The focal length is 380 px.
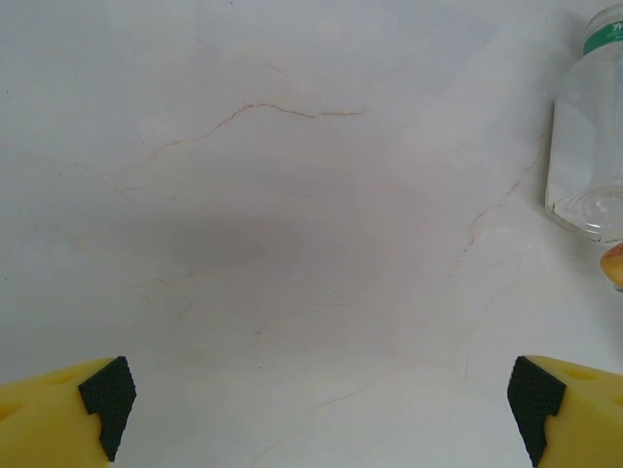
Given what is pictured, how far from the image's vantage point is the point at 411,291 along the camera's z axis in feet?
0.700

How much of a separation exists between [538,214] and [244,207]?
201 mm

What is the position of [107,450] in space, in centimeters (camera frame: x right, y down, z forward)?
(-4.6, 4.9, 8.5)

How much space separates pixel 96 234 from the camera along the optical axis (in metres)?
0.175

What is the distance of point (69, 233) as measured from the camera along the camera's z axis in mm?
172

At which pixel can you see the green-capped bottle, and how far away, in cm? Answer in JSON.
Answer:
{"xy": [589, 136], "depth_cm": 24.3}

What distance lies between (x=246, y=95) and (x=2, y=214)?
13.5 cm

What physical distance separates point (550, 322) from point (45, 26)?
0.334 metres

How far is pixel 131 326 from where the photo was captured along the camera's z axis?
0.167m

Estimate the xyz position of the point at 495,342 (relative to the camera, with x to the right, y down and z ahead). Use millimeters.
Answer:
(106, 63, 218)

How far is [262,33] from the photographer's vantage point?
0.242 meters

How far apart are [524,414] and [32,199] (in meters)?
0.203

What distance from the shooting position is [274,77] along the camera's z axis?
233 mm

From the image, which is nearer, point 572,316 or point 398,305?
point 398,305

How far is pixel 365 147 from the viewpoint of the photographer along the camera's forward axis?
0.776ft

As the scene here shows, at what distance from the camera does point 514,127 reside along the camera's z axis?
28.4cm

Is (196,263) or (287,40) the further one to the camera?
(287,40)

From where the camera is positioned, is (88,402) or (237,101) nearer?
(88,402)
